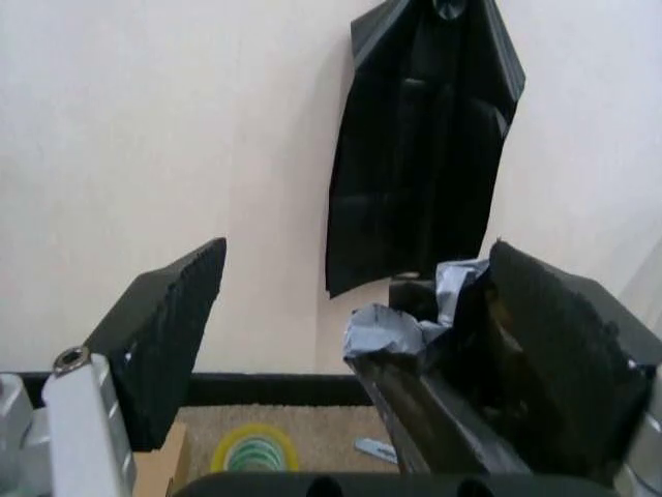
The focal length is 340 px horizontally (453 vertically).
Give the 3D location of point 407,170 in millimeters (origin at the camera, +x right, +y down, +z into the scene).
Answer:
(116, -88, 499)

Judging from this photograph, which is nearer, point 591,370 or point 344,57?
point 591,370

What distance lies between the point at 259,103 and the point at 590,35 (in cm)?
51.8

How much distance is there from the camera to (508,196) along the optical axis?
1.920ft

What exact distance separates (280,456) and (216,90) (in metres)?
0.41

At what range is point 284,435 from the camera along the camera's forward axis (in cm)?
58.0

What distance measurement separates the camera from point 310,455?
0.56 meters

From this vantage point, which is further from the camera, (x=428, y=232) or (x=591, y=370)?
(x=428, y=232)

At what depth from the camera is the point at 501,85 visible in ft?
1.40

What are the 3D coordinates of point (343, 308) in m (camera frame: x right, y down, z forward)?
(0.026, 0.077, 0.595)

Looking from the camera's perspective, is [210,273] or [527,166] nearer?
[210,273]

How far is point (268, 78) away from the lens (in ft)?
1.50

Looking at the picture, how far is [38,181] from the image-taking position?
1.463 feet

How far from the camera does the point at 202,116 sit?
0.46 m

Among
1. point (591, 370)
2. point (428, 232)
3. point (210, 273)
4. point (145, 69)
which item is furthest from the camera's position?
point (428, 232)

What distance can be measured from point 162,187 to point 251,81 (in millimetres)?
170

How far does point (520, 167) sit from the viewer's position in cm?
57.2

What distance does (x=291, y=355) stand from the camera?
0.60 m

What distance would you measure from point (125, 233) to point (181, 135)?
0.14 metres

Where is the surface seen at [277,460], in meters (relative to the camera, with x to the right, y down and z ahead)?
(-0.078, 0.238, 0.505)

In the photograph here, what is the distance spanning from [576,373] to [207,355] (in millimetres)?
568

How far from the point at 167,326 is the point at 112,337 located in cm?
1.3

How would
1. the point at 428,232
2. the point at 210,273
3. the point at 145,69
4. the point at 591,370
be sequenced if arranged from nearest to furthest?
the point at 591,370 < the point at 210,273 < the point at 145,69 < the point at 428,232
